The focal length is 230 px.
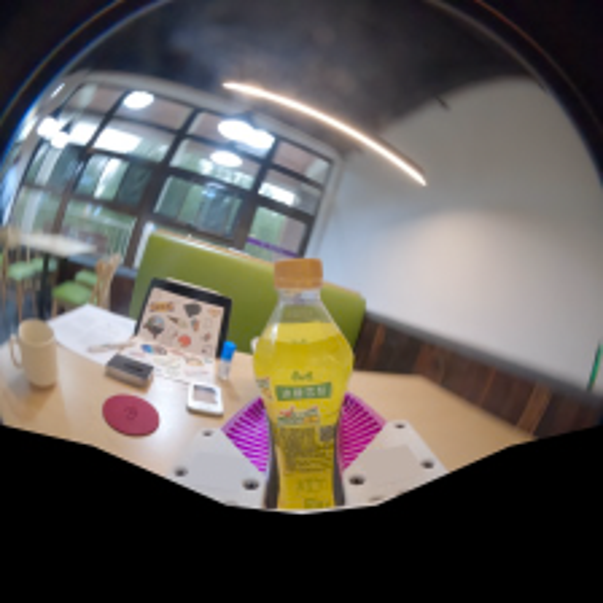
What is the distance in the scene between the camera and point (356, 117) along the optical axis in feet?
7.657

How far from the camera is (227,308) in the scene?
2.075ft

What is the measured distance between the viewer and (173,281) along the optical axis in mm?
601

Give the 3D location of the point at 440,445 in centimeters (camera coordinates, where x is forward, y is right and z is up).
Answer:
(37.2, 30.2, -32.0)

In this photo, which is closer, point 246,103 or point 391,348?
point 391,348

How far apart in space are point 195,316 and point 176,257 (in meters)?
0.654

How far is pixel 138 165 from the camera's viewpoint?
205.9cm

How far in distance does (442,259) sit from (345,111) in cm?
246.9

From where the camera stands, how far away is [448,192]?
1.289 meters

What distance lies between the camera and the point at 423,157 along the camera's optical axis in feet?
5.038

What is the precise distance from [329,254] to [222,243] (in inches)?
52.84

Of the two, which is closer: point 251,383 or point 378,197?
point 251,383

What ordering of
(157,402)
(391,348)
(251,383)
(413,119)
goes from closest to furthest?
(157,402) < (251,383) < (391,348) < (413,119)

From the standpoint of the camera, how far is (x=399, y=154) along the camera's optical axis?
1.011 meters

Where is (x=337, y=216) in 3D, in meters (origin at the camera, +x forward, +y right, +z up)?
(2.773, 0.433, 1.036)

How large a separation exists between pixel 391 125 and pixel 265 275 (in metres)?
2.425

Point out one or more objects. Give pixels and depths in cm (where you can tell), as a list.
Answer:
- table (445, 410): 60.0 cm
- white mug (33, 353)

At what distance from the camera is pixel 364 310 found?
148.8 centimetres
